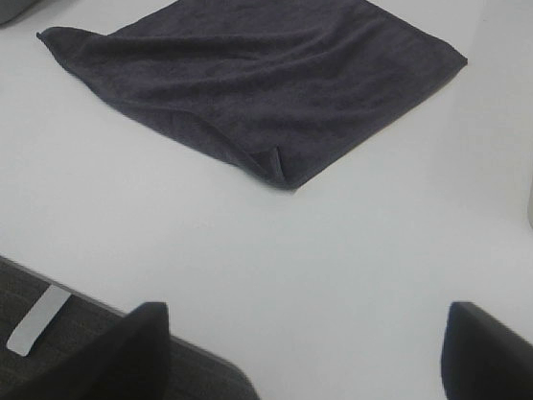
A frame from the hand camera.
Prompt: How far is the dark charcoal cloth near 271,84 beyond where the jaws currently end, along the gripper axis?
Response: about 417 millimetres

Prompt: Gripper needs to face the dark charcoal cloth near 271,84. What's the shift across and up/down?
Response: left: 28 millimetres; up: 17 millimetres

